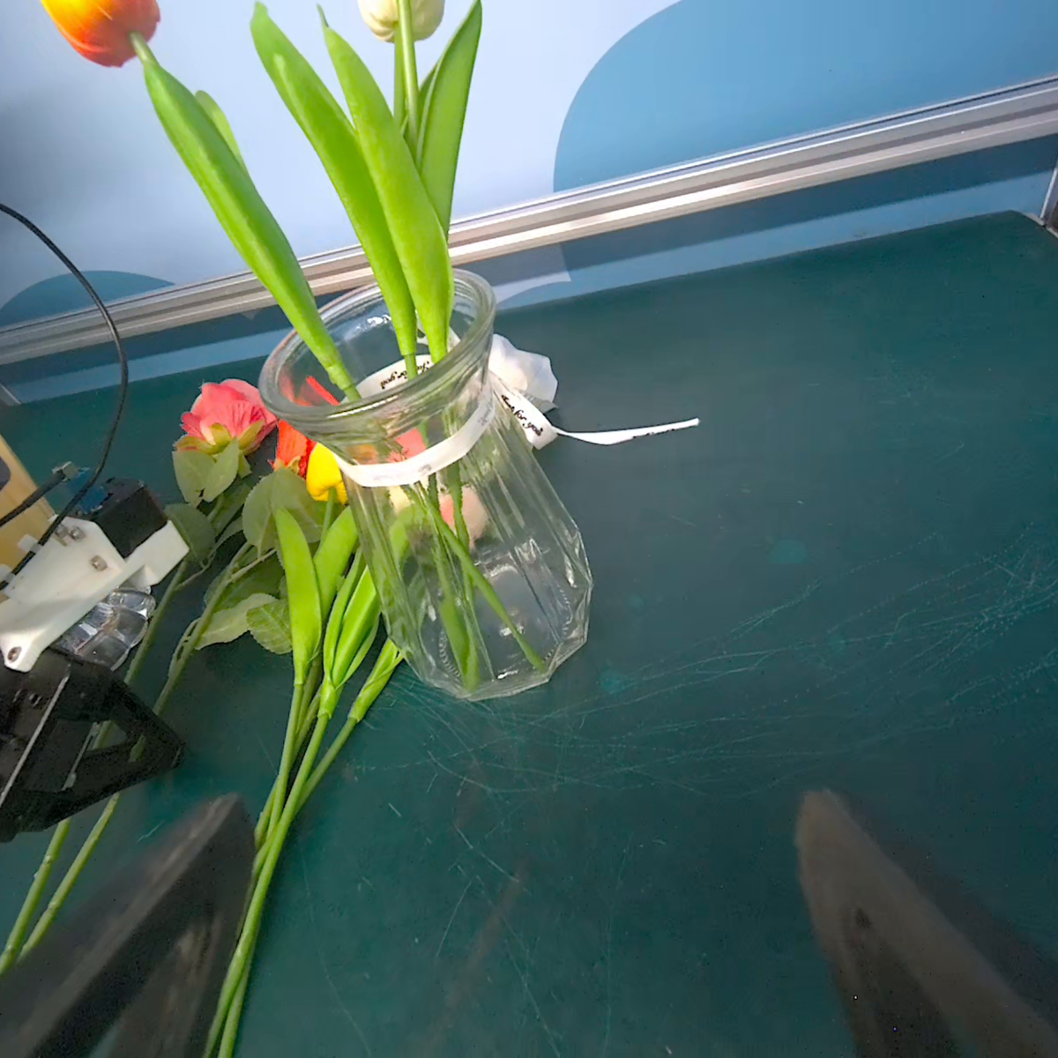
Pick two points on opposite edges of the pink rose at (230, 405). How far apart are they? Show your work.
Actual size ≈ 5.7 cm
Opposite edges: (226, 447), (233, 379)
Size in pixels = √((233 - 226)² + (447 - 379)²) = 68 px
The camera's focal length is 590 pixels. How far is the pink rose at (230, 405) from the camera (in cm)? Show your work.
Depth = focal length × actual size / size in pixels = 590 × 5.7 / 68 = 49.5 cm
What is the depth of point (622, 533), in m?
0.37
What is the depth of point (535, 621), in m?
0.28
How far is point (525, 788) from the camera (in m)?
0.28
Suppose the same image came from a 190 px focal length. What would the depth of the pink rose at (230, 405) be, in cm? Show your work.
Depth = focal length × actual size / size in pixels = 190 × 5.7 / 68 = 15.9 cm
